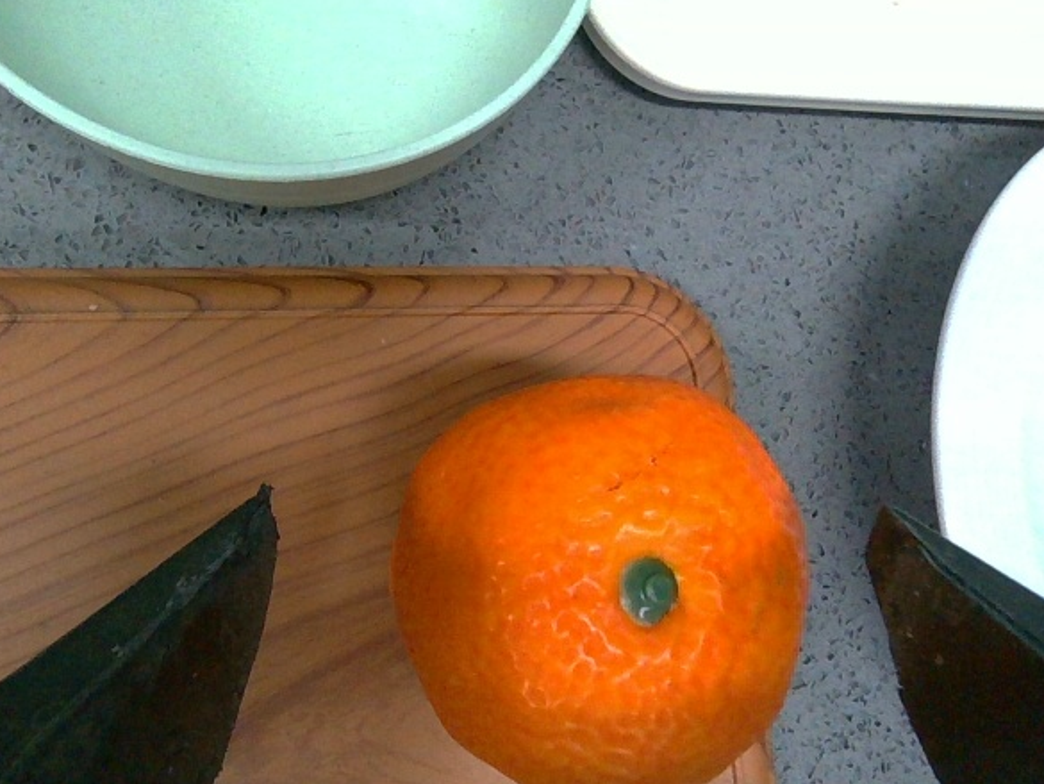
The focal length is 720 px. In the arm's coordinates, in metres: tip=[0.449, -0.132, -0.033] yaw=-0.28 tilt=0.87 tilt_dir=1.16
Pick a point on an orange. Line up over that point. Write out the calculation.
Orange: at (598, 563)
Going straight down, the gripper lands at: (572, 525)
Gap right in the picture ~ 0.003 m
Gap up in the picture ~ -0.005 m
Picture right, in the arm's axes = (cos(yaw), sin(yaw)) = (cos(-0.28), sin(-0.28)) = (0.961, -0.276)
Picture up, in the arm's axes = (-sin(yaw), cos(yaw)) = (0.276, 0.961)
Move = gap right * picture right + gap up * picture up = 0.003 * (0.961, -0.276) + (-0.005) * (0.276, 0.961) = (0.002, -0.006) m
Goal = tip + move = (0.449, -0.132) + (0.002, -0.006) = (0.451, -0.138) m
Distance to move = sqrt(0.002**2 + (-0.006)**2) = 0.006 m
Lined up before the move (within 0.02 m)? 0.006 < 0.02, so yes
